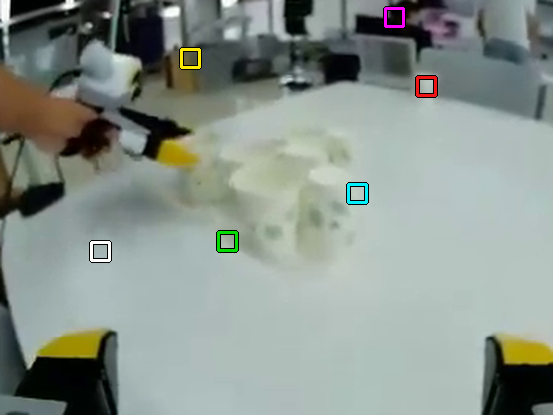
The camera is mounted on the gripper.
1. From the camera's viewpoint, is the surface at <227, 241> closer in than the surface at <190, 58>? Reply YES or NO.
YES
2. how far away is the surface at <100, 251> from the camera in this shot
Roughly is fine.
approx. 356 millimeters
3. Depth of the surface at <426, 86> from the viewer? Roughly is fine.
approx. 836 millimeters
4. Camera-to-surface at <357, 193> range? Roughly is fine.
approx. 435 millimeters
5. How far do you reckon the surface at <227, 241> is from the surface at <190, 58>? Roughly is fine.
approx. 4885 millimeters
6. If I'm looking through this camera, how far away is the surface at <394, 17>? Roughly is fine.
approx. 2043 millimeters
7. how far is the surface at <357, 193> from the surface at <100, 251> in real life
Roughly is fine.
approx. 346 millimeters
